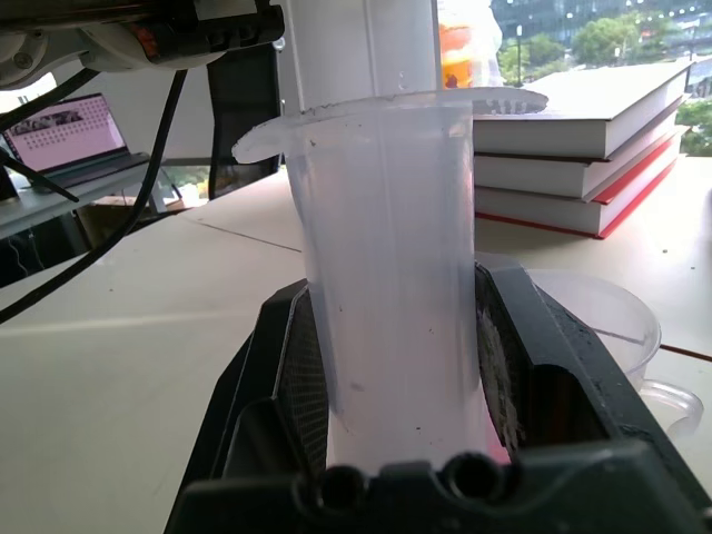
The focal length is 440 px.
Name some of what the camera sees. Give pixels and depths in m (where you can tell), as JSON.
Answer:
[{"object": "side handle", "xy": [668, 401]}, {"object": "syringe barrel", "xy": [389, 278], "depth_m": 0.082}]

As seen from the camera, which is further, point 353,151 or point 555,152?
point 555,152

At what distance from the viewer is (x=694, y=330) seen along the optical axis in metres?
0.266

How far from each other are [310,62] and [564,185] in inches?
14.65

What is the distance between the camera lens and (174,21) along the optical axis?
118mm

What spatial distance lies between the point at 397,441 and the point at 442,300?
0.031 m

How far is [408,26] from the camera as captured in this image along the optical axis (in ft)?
0.238

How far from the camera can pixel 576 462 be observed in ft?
0.178

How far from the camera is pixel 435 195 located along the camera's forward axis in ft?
0.257

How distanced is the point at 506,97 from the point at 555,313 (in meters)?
0.036

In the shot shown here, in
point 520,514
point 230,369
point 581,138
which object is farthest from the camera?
point 581,138

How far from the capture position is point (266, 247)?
1.642 feet

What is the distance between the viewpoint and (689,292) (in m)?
0.303

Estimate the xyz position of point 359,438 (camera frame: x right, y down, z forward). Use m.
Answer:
(0.002, 0.036, 0.091)

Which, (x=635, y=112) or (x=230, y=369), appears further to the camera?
(x=635, y=112)

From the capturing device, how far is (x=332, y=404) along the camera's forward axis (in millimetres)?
92

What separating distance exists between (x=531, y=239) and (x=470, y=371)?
35.5 centimetres

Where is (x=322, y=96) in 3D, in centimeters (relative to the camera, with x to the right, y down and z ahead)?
(-0.5, -3.0, 7.7)
